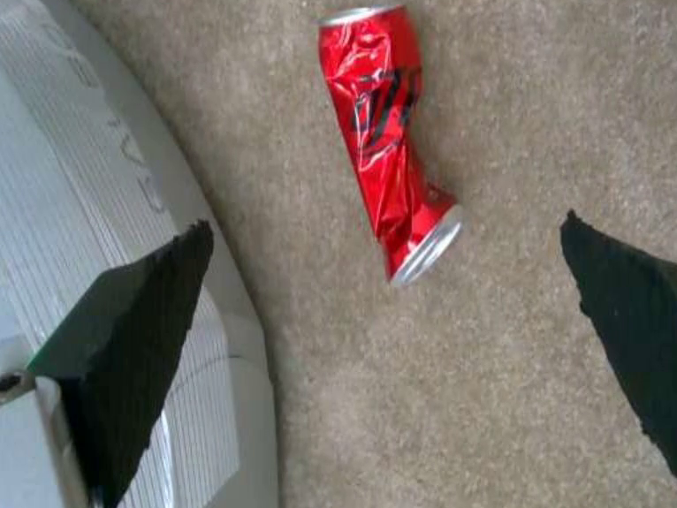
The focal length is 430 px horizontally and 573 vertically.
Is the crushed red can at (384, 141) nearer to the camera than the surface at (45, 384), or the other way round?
The surface at (45, 384)
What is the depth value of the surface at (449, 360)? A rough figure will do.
30 cm
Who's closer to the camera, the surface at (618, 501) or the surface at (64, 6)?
The surface at (618, 501)
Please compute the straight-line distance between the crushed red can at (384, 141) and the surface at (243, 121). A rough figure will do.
14 cm
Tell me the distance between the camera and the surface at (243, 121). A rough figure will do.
33 cm
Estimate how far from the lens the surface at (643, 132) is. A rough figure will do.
22 cm
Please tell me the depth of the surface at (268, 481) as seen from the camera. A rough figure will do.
33 cm
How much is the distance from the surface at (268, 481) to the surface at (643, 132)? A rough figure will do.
30 cm
